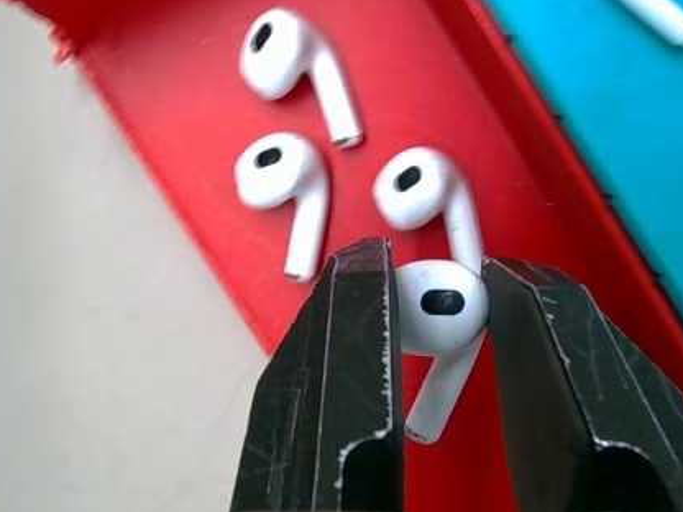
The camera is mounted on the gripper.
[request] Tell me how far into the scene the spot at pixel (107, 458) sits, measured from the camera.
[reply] Somewhere near 14.7 centimetres.
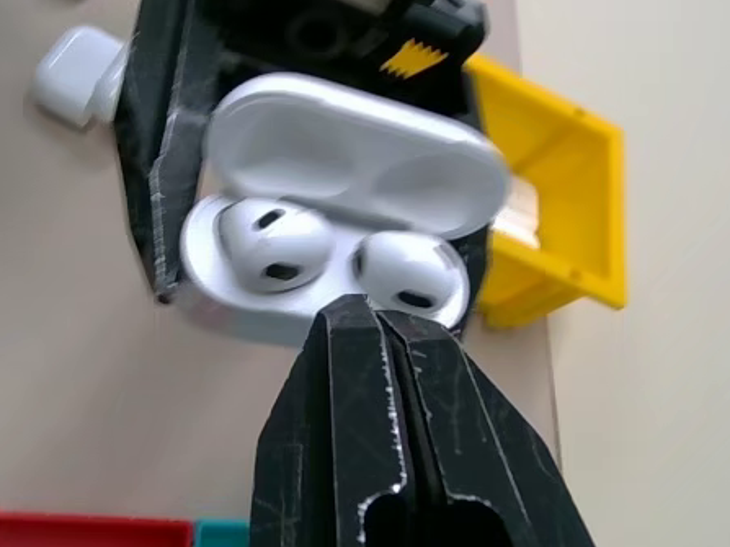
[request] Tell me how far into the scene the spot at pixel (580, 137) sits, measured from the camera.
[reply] Somewhere near 35.8 centimetres.
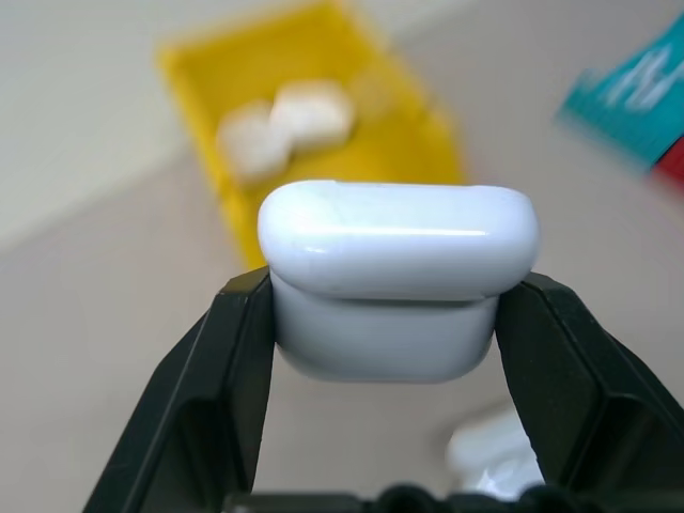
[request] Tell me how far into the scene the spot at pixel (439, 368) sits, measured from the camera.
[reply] Somewhere near 8.8 centimetres.
